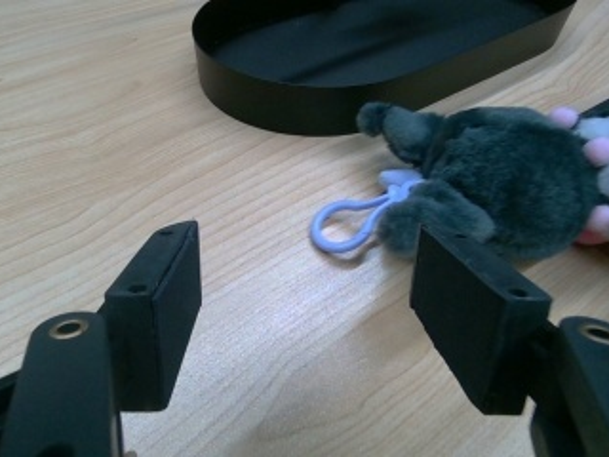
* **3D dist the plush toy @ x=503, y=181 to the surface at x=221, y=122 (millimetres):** 152
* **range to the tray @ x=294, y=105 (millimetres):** 219
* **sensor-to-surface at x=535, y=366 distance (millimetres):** 72
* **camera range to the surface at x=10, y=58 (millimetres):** 277
